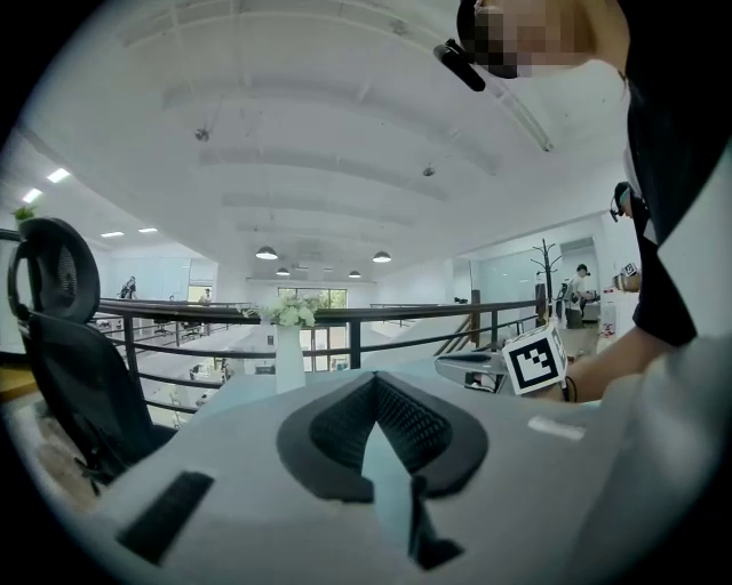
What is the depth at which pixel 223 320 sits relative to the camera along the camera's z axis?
68.5 cm

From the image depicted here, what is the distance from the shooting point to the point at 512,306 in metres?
1.514

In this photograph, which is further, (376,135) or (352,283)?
(352,283)

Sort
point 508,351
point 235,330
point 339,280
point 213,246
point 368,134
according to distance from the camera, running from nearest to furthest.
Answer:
point 508,351, point 368,134, point 213,246, point 235,330, point 339,280

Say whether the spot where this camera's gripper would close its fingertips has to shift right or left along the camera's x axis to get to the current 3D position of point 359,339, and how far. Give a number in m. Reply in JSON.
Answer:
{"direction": "left", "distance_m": 0.071}

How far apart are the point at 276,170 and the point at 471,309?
12.863 feet

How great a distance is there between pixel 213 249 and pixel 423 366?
5618 millimetres

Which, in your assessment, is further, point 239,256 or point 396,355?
point 239,256

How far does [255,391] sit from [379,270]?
6829mm

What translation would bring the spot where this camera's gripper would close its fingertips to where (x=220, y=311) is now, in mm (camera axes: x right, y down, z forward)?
(-734, 50, 565)

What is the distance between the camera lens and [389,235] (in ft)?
18.635

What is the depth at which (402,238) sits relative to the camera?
5.728 m

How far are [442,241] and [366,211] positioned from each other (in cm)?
215.1

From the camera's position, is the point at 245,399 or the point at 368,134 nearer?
the point at 245,399

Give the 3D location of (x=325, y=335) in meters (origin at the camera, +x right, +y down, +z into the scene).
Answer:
(-2.008, 2.009, 7.357)

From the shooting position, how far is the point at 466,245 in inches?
136.64

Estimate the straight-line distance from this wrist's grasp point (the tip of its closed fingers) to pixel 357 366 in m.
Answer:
0.913

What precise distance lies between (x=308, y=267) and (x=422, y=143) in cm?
519.7

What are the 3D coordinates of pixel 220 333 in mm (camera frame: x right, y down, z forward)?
(-4133, 1185, 3789)

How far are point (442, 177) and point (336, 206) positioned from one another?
8.558ft

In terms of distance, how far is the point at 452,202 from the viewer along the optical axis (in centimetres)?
372.7

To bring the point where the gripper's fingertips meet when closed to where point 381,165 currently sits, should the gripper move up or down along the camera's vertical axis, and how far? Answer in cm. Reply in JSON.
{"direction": "up", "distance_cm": 243.5}

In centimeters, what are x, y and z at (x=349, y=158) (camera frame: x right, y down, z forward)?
(-38.9, -239.0, 267.1)

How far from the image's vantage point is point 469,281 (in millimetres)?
4927

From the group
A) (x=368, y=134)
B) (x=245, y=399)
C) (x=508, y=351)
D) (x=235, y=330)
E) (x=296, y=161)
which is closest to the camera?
(x=508, y=351)

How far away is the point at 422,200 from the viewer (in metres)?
3.940

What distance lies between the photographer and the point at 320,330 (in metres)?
7.341
